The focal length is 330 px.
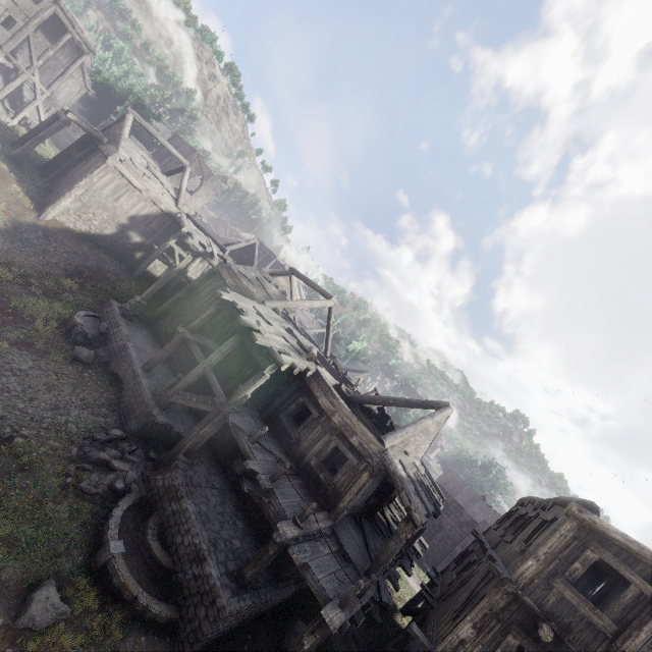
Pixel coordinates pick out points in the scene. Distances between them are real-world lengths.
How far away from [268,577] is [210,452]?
5.24 metres

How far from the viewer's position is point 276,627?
10.6 metres

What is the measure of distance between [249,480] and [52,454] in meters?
6.18

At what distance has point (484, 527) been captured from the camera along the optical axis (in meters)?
26.5

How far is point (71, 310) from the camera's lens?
1584cm

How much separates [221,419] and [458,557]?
43.6 feet

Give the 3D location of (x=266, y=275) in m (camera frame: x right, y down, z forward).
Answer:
(-3.73, -3.16, 20.42)

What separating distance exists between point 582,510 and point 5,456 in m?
15.8

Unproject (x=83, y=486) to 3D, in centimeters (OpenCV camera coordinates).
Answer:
(-732, 483, 982)

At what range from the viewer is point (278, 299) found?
1853 cm

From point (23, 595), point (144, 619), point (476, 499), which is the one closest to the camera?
point (23, 595)

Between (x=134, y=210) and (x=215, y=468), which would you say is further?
(x=134, y=210)

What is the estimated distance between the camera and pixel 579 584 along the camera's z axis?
10961 millimetres

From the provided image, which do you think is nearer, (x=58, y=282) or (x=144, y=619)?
(x=144, y=619)

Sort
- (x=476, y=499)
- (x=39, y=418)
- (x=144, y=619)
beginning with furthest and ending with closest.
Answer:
(x=476, y=499) → (x=39, y=418) → (x=144, y=619)

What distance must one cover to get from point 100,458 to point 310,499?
708 cm

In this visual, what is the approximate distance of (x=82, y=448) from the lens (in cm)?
1097

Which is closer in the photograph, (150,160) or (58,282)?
(58,282)

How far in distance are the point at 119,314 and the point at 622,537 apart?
69.5 feet

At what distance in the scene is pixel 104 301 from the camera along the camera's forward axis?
1961 centimetres

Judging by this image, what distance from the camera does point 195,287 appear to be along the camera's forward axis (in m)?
19.4

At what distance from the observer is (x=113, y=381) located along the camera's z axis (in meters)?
14.5

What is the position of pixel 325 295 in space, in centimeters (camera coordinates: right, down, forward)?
(-3, -192, 2088)
